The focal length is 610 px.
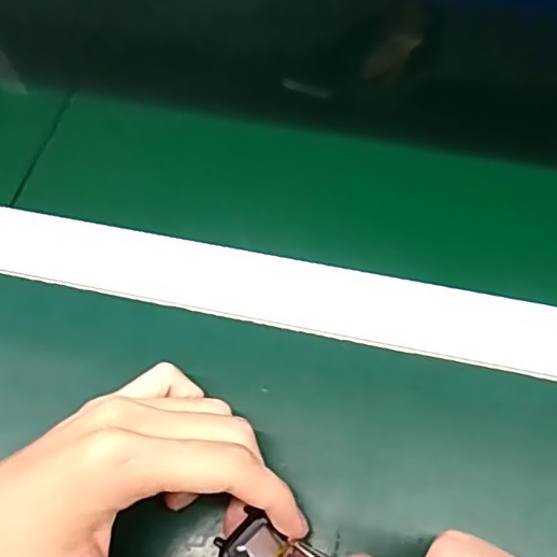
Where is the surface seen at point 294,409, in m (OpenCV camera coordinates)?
(0.009, 0.066, 0.302)

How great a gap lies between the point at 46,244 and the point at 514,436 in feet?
0.886

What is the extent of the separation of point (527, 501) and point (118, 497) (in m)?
0.179

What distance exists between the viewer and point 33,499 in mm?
233

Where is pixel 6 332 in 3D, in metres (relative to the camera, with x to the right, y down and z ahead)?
(-0.141, 0.030, 0.340)

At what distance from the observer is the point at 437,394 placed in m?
0.295

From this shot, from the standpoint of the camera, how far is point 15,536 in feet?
0.757

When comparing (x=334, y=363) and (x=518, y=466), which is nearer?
(x=518, y=466)

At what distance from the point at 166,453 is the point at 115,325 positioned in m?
0.120

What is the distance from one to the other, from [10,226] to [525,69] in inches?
32.74

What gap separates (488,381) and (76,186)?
293 mm

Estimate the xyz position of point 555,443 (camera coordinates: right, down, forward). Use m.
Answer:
(0.135, 0.080, 0.278)

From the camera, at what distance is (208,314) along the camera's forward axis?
33.7cm

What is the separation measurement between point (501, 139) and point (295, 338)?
0.807 metres

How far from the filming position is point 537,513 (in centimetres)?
26.4

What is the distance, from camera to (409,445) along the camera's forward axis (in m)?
0.285

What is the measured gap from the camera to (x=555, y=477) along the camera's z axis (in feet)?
0.890

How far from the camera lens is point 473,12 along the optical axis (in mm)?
900

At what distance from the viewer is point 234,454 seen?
0.245 m
